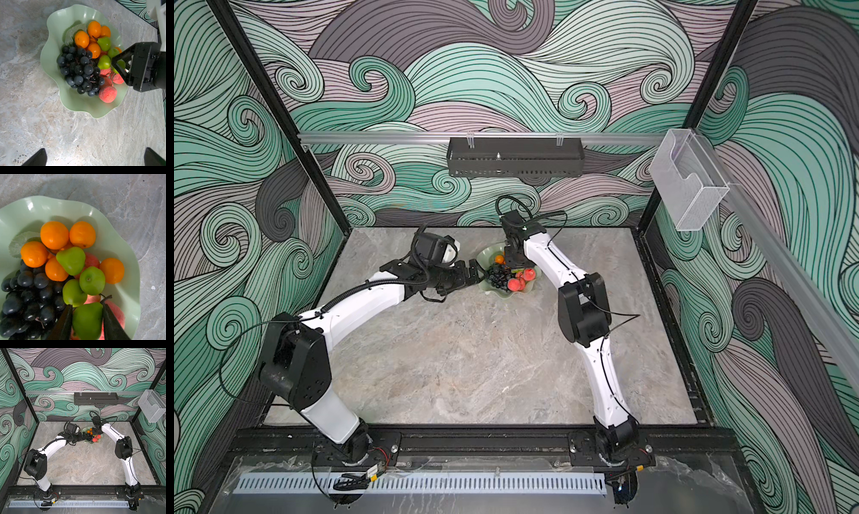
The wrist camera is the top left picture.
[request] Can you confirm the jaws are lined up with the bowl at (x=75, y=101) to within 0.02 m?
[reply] no
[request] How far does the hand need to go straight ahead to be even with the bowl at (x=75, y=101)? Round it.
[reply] 12 cm
